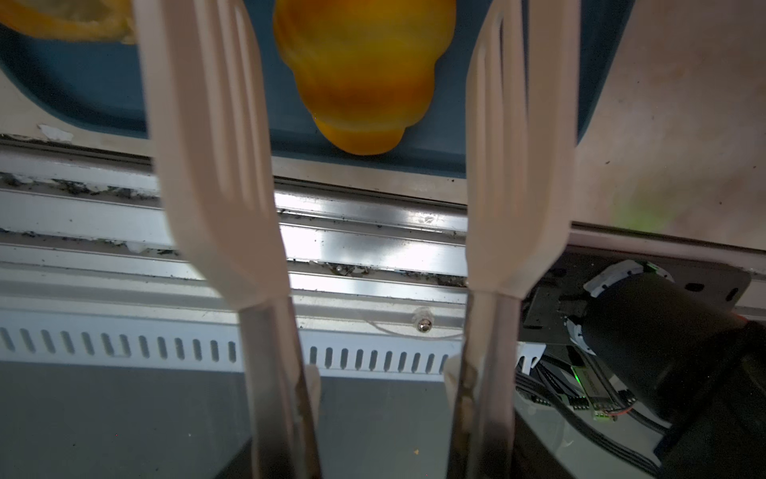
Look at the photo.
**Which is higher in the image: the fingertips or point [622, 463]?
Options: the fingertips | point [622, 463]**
the fingertips

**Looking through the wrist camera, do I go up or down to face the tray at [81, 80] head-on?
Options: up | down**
up

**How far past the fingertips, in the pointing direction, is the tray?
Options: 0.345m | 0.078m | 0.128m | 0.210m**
0.078m

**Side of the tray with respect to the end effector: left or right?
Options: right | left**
left

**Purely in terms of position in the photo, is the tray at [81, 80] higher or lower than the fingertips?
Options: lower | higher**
higher

